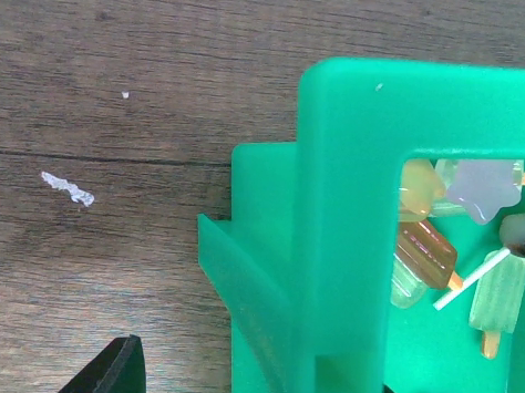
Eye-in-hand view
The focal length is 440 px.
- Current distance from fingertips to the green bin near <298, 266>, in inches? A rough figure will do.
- ~2 inches
